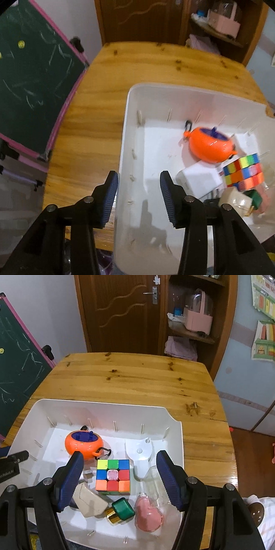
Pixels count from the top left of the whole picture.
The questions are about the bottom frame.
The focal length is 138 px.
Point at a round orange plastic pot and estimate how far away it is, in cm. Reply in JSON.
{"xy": [84, 443], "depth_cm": 23.4}
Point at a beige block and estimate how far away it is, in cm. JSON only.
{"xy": [90, 501], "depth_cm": 18.4}
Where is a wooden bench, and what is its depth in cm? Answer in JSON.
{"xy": [132, 379], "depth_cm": 43.9}
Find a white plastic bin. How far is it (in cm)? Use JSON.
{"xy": [174, 437], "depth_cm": 24.3}
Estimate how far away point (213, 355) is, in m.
0.652
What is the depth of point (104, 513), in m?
0.208
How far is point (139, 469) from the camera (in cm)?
24.4
